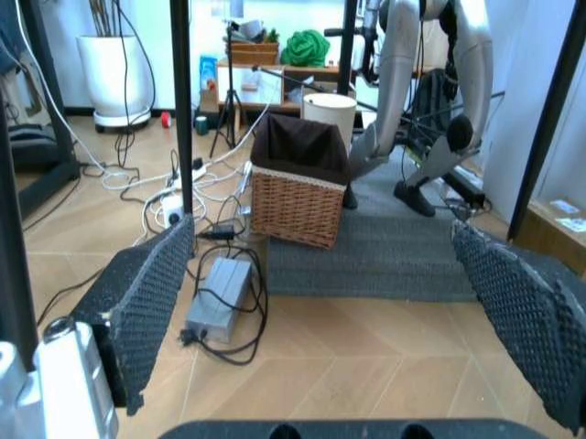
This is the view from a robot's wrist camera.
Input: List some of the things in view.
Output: Lined basket, cables, grey power brick, robot legs, white planter, tripod, grey mat
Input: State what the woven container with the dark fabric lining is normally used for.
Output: It is normally used for storing or carrying household items.
Input: point (92, 126) or point (175, 178) nearer to camera
Output: Point (175, 178) is in front.
Input: depth check: the point at (298, 188) vs point (274, 91), which is farther
Output: I think point (274, 91).
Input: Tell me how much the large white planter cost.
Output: Can't tell its price from the photo.
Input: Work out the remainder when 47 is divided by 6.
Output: The remainder is 5, since 6 times 7 is 42.
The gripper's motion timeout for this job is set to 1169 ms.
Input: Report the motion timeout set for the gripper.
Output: The motion timeout is set to 1169 ms.
Input: If I'm looking through this camera, how far away is point (195, 119), in metres?
Output: Somewhere near 2.31 meters.
